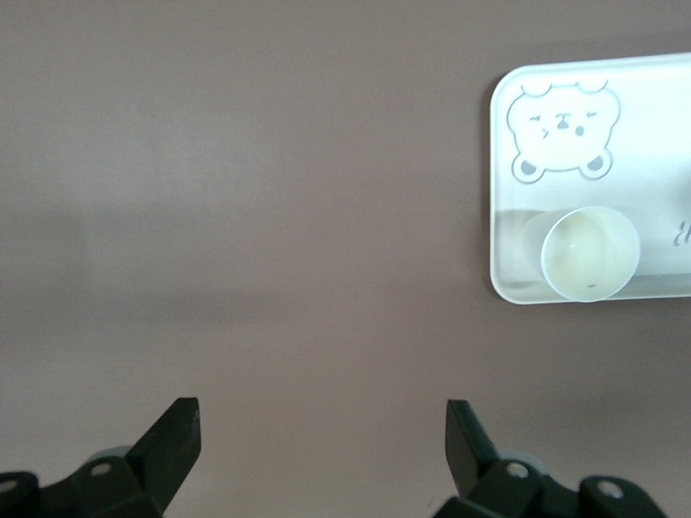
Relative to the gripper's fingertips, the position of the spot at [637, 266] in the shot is higher.
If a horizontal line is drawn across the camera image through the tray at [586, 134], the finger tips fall below it.
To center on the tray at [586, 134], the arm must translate right.
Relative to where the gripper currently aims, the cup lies 222 millimeters to the right and 57 millimeters up.
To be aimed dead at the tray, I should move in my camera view up.
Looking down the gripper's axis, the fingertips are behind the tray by 239 millimeters.
